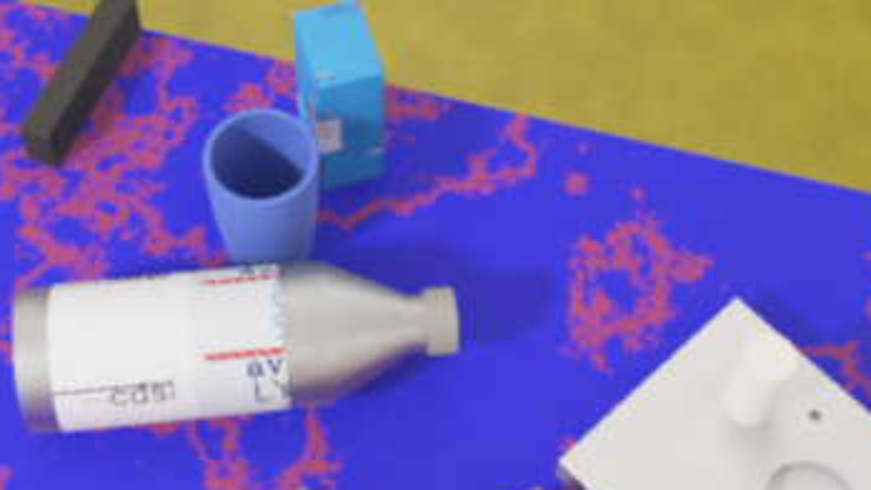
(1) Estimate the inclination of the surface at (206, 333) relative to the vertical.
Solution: 72°.
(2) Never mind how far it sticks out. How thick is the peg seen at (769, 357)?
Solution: 0.9 inches.
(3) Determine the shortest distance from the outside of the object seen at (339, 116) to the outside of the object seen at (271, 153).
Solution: 0.5 inches.
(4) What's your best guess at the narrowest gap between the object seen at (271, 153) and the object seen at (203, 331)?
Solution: 0.4 inches.
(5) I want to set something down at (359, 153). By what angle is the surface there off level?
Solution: 90°.
